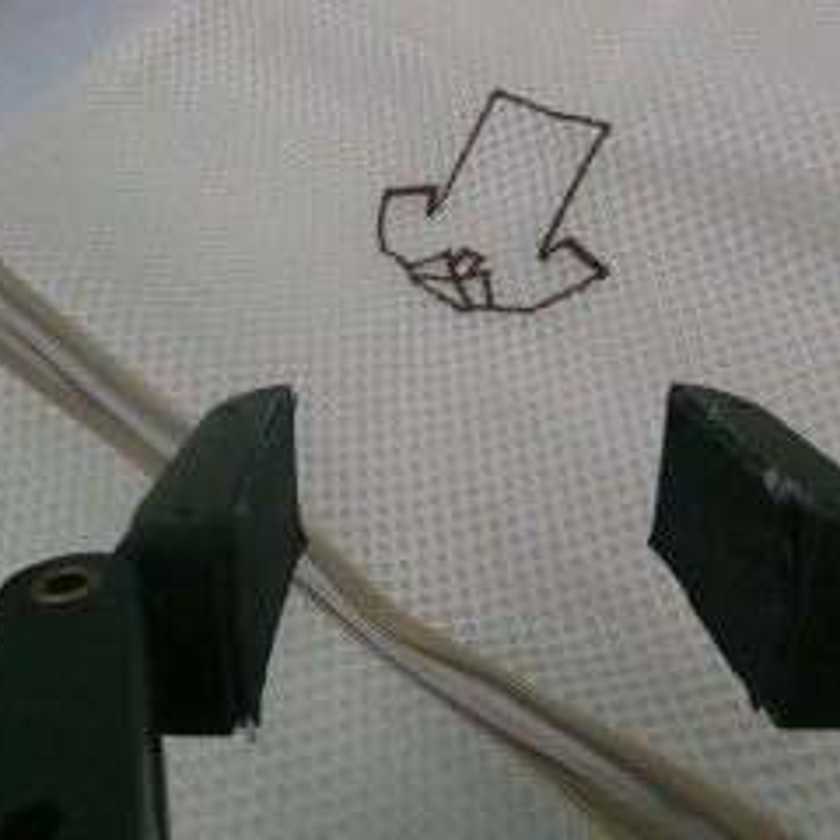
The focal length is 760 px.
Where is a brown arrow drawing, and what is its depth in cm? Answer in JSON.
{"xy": [491, 211], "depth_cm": 19.5}
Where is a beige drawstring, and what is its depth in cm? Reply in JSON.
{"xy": [50, 372], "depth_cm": 16.5}
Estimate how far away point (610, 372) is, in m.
0.17
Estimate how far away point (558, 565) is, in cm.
15.3
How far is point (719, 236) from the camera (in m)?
0.18
